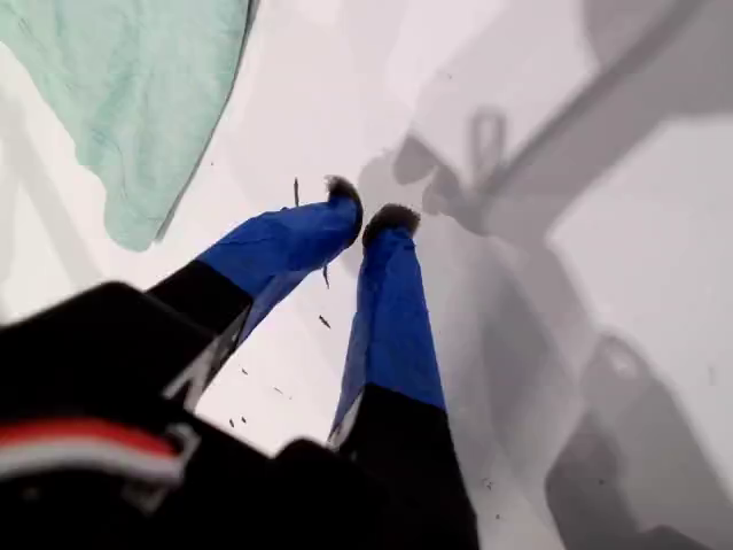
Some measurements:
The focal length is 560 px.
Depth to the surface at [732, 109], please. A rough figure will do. 12 centimetres
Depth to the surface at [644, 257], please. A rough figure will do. 14 centimetres
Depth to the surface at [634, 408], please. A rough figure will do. 16 centimetres
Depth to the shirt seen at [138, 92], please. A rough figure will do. 24 centimetres
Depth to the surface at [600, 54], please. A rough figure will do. 13 centimetres
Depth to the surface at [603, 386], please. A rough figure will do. 16 centimetres
